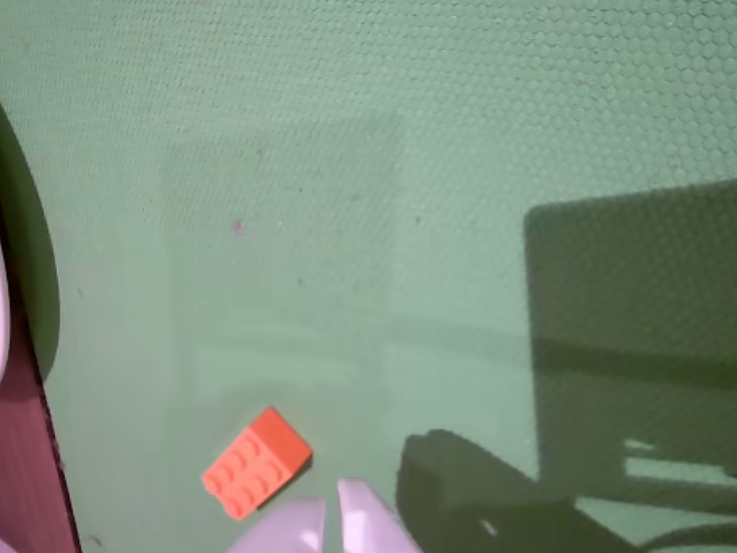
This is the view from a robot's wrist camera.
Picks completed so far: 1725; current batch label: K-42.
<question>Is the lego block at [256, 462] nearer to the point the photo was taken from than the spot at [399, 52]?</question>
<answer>no</answer>
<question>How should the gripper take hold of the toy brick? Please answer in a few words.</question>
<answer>Grasp two opposite sides gently.</answer>
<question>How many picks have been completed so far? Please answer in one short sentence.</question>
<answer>So far, 1725 picks have been completed.</answer>
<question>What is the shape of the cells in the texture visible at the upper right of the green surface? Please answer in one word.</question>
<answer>Hexagonal</answer>
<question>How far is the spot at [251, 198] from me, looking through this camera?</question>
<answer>approximately 0.132 m</answer>
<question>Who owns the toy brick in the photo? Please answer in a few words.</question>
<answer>The photo cannot tell.</answer>
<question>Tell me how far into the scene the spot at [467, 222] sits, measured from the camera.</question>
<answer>approximately 0.110 m</answer>
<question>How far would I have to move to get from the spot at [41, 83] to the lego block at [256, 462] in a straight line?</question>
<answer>approximately 0.127 m</answer>
